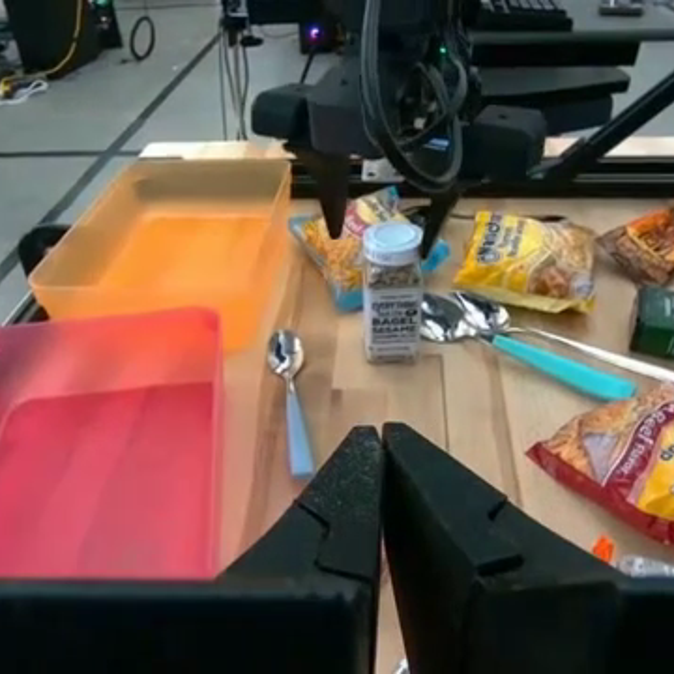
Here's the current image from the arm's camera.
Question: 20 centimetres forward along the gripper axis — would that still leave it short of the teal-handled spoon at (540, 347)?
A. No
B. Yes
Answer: B

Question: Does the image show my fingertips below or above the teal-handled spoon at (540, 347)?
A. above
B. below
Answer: B

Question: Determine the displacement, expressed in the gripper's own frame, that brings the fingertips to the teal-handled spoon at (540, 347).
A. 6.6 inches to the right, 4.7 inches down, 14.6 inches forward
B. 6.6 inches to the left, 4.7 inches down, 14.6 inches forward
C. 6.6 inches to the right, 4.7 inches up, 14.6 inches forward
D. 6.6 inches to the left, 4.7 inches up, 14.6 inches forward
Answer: A

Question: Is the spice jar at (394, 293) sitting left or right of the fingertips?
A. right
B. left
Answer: A

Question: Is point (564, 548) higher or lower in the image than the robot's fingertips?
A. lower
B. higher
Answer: A

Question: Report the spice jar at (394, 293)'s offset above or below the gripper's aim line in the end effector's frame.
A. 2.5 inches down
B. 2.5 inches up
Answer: A

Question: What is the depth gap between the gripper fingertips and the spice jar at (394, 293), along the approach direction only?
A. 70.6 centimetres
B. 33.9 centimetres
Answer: B

